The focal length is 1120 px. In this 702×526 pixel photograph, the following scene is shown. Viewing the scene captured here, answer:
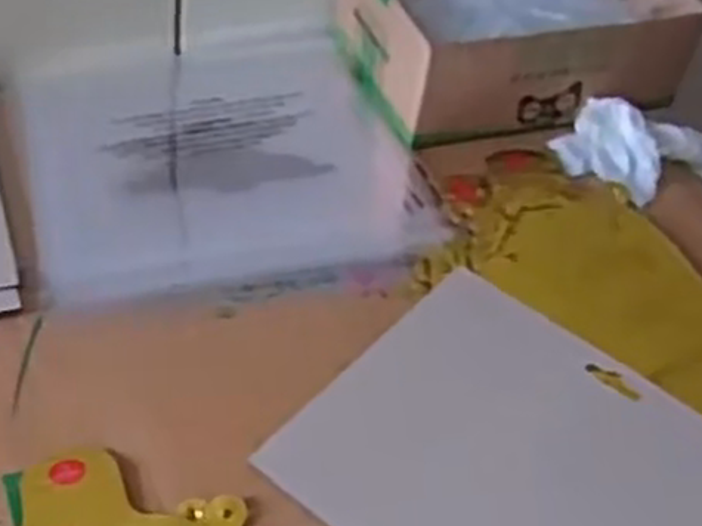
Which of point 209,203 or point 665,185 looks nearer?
point 209,203

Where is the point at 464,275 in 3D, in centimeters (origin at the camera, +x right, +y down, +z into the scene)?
(5.7, 0.7, 57.5)

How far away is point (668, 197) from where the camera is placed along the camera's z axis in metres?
0.666

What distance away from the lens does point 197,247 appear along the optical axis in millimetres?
580

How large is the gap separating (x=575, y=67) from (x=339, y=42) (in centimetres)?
15.8

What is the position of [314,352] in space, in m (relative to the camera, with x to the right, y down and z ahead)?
(-0.018, 0.043, 0.540)

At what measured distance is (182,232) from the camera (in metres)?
0.585

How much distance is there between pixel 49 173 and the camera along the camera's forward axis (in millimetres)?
596

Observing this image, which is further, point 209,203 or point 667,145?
point 667,145

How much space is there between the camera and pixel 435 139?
0.653m

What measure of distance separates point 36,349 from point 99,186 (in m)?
0.115

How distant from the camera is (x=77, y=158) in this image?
61.0 centimetres

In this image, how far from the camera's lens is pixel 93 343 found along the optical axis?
525 mm

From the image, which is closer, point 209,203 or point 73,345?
point 73,345

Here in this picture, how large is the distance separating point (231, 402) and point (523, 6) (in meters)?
0.301

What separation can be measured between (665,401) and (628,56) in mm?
232

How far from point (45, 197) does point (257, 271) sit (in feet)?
0.396

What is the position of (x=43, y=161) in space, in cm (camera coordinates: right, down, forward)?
(-16.8, -5.6, 60.1)

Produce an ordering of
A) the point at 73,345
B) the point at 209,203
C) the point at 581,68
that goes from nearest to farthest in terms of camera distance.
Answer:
the point at 73,345 < the point at 209,203 < the point at 581,68

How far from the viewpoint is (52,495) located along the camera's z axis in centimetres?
46.3

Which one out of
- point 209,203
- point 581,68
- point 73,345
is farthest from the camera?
point 581,68

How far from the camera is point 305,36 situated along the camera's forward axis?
29.20 inches

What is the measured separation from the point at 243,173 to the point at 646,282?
0.228m
